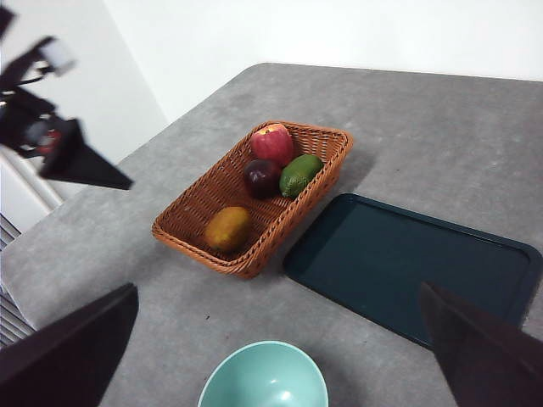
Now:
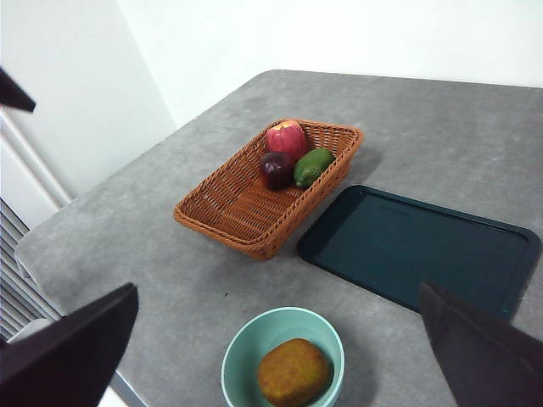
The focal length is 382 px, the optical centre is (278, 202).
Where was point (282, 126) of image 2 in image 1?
[267, 130]
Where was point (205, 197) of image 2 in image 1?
[187, 208]
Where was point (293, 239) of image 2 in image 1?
[280, 254]
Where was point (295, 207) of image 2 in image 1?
[280, 222]
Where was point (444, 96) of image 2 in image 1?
[440, 91]
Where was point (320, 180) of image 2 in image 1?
[306, 191]
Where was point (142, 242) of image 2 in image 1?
[123, 256]
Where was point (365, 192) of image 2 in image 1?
[355, 202]
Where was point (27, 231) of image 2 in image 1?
[18, 233]
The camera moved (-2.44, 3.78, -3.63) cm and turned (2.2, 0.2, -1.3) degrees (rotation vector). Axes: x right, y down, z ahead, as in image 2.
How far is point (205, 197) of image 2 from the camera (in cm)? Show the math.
In image 1: (187, 208)
Lens distortion: small
Without the rotation = (187, 208) rotated by (-2.2, -0.2, 1.3) degrees = (185, 221)
Disparity in y = 221 - 197 = 24 px
Pixels from centre = 221 - 202 = 19 px
Depth = (focal length * move down - pixels from centre * move ahead) / disparity = (382 * 3.78 - 19 * (-3.63)) / 24 = (1443.96 - (-68.97)) / 24 = 1512.93 / 24 = 63.0 cm
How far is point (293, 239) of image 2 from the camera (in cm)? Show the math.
In image 1: (280, 254)
Lens distortion: small
Without the rotation = (280, 254) rotated by (-2.2, -0.2, 1.3) degrees = (277, 269)
Disparity in y = 269 - 239 = 30 px
Pixels from centre = 269 - 202 = 67 px
Depth = (focal length * move down - pixels from centre * move ahead) / disparity = (382 * 3.78 - 67 * (-3.63)) / 30 = (1443.96 - (-243.21)) / 30 = 1687.17 / 30 = 56.2 cm
